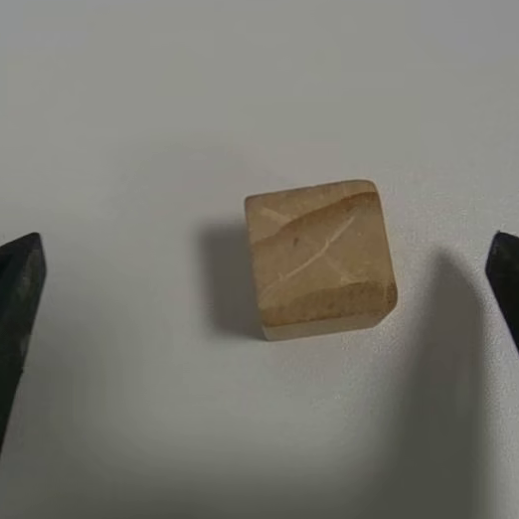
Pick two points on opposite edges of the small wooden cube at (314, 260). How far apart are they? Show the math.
Physical size ≈ 2.5 cm
Edges: (251, 270), (389, 249)
Size in the image = √((389 − 251)² + (270 − 249)²) = 140 px
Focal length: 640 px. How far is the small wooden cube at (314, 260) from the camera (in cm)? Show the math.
Depth = focal length × physical size / size in the image = 640 × 2.5 / 140 = 11.4 cm
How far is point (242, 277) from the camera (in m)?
0.144
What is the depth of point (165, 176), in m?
0.152
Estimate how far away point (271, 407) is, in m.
0.138
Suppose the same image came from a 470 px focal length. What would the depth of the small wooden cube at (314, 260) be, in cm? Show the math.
Depth = focal length × physical size / size in the image = 470 × 2.5 / 140 = 8.4 cm
